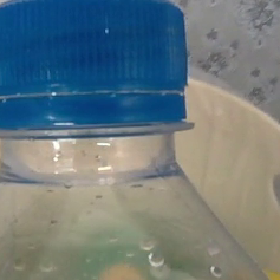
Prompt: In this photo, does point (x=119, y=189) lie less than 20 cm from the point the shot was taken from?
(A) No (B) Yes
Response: (B) Yes

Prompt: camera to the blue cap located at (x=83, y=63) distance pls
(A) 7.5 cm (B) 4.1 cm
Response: (A) 7.5 cm

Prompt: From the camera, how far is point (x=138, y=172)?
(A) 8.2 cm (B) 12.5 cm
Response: (A) 8.2 cm

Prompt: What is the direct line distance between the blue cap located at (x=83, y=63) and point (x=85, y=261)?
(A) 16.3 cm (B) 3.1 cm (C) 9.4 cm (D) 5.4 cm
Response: (B) 3.1 cm

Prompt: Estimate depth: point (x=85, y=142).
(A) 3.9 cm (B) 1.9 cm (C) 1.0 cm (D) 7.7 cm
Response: (D) 7.7 cm

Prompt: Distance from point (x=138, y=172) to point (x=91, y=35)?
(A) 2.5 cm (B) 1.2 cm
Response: (A) 2.5 cm

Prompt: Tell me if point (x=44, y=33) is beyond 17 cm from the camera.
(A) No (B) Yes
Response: (A) No

